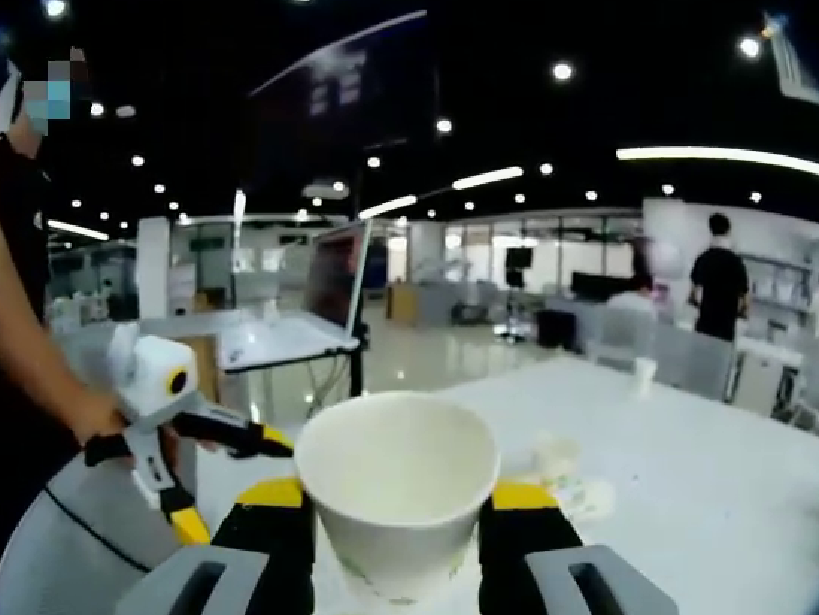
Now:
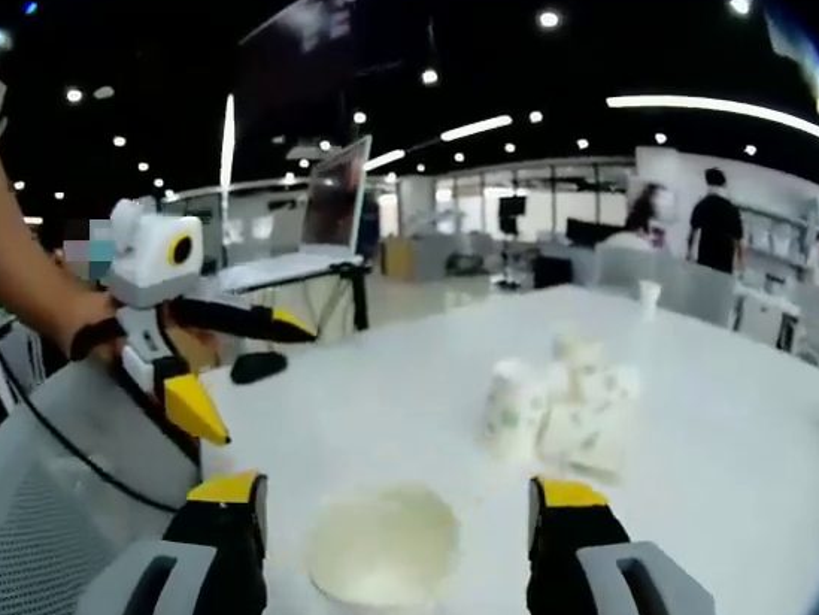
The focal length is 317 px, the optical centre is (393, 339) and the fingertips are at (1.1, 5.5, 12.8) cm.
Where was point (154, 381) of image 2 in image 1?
[161, 508]
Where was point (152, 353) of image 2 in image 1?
[157, 482]
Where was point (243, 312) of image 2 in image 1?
[238, 430]
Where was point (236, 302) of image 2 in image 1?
[232, 419]
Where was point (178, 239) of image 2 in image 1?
[174, 373]
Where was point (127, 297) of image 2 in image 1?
[132, 419]
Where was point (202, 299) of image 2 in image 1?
[199, 414]
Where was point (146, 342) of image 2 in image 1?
[151, 469]
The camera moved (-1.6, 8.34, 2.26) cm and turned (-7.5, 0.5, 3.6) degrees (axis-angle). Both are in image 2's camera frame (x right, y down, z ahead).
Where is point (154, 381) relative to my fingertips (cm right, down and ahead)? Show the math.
Same point in image 1: (161, 508)
Lens distortion: too large to triangulate
Estimated depth: about 14.9 cm
Right of the camera: about -14.4 cm
Down from the camera: about 2.5 cm
Offset = (right, down, depth) - fingertips = (-14.4, 2.5, 14.9) - (1.1, 5.5, 12.8) = (-15.5, -3.0, 2.1) cm
Would the fingertips close on that exact spot? no
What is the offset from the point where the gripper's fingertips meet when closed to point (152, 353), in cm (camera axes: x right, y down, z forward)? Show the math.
Same point in image 1: (157, 482)
Lens distortion: too large to triangulate
Estimated depth: about 15.5 cm
Right of the camera: about -15.0 cm
Down from the camera: about 0.9 cm
Offset = (right, down, depth) - fingertips = (-15.0, 0.9, 15.5) - (1.1, 5.5, 12.8) = (-16.1, -4.6, 2.7) cm
Would the fingertips close on that exact spot? no
